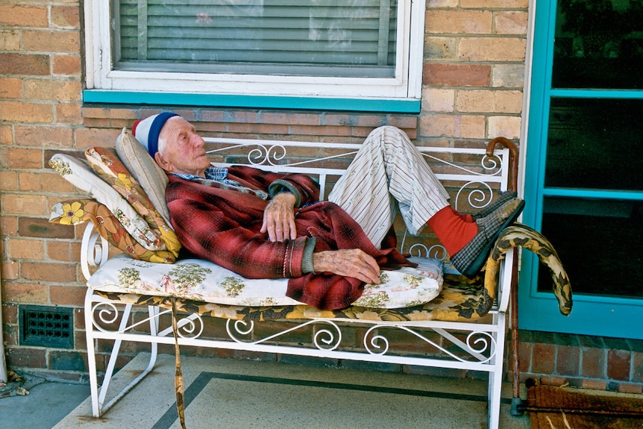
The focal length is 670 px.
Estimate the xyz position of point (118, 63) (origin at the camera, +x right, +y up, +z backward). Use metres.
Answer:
(-0.93, 0.69, -3.07)

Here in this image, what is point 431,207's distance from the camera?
235 cm

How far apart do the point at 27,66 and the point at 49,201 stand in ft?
1.96

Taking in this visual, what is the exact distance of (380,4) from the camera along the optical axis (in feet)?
9.50

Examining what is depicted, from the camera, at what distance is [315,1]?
294 cm

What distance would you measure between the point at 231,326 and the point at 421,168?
1.17m

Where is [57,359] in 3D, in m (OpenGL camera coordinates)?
(-1.22, -0.67, -3.11)

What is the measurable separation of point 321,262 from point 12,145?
66.1 inches

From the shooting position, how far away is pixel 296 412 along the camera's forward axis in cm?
248

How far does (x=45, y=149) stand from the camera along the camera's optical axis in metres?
2.98

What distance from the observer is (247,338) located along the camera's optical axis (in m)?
2.99

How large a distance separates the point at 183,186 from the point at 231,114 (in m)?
0.60

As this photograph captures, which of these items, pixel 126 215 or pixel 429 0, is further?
pixel 429 0

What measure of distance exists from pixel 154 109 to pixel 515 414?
1.94 m

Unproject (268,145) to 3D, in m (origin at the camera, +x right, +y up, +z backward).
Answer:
(-0.23, 0.30, -2.89)

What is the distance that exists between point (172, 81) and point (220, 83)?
0.70 feet

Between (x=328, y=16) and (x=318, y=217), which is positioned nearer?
(x=318, y=217)

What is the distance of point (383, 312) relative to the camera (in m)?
2.14

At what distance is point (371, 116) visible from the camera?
9.20 feet

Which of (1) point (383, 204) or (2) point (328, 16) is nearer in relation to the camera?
(1) point (383, 204)

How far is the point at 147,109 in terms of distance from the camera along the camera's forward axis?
293 cm
